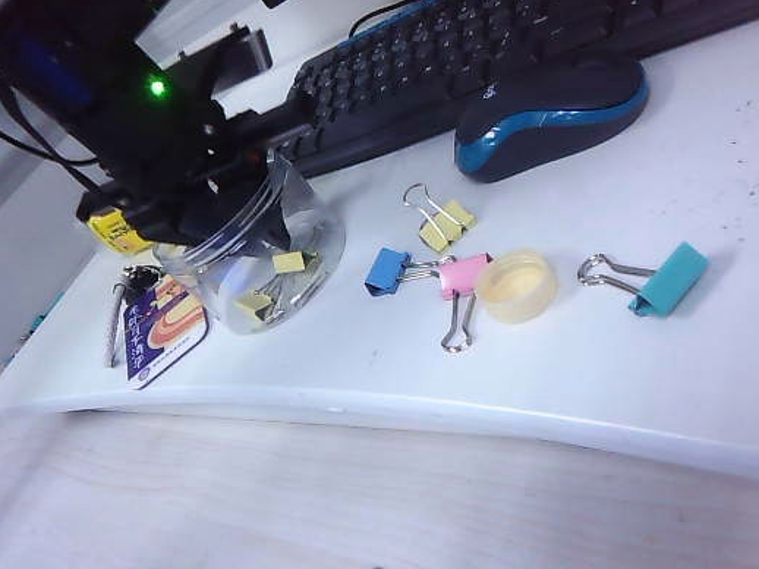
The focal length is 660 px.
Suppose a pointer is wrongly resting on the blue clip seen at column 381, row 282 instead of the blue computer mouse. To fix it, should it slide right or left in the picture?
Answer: Right
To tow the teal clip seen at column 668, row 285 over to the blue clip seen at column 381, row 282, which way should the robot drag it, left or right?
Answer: Left
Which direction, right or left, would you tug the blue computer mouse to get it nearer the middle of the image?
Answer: Left
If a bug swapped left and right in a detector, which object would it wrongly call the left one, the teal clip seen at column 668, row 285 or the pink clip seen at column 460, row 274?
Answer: The teal clip
